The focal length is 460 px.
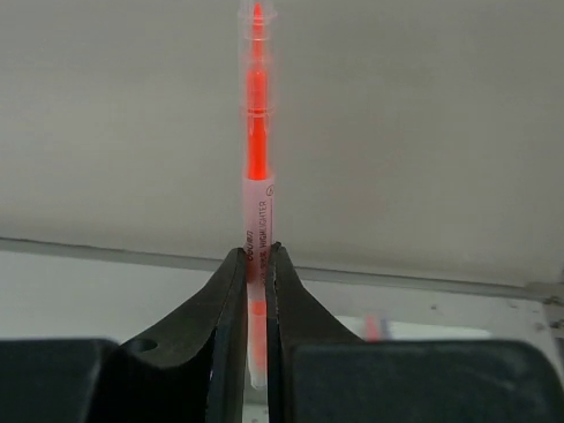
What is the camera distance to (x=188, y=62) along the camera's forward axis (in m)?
0.375

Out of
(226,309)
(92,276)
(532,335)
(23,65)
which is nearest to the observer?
(226,309)

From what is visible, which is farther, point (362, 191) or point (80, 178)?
point (80, 178)

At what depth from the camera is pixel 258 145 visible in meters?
0.123

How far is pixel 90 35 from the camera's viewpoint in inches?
14.57

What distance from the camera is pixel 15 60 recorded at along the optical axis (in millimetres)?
399

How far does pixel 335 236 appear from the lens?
50.1 cm

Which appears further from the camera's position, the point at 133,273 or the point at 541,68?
the point at 133,273

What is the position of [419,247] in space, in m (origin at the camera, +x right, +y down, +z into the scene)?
(0.147, 0.038, 0.491)

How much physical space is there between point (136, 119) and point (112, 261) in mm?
207

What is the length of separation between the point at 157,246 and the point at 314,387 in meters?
0.551

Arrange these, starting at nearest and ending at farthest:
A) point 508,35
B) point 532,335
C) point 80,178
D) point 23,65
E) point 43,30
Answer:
point 508,35, point 43,30, point 23,65, point 532,335, point 80,178

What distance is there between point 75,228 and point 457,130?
452 millimetres

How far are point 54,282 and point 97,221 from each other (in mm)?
85

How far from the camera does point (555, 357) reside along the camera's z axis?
43.9 centimetres

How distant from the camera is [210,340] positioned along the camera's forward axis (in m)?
0.077

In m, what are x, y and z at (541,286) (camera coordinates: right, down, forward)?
(0.289, 0.084, 0.510)

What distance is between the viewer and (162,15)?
1.145 ft

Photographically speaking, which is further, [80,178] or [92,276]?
[92,276]

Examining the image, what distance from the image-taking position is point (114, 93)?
1.343ft

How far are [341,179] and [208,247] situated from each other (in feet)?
0.640

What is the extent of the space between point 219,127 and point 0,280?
13.29 inches

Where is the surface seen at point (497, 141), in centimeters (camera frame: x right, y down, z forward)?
(18.2, -5.9, 38.4)
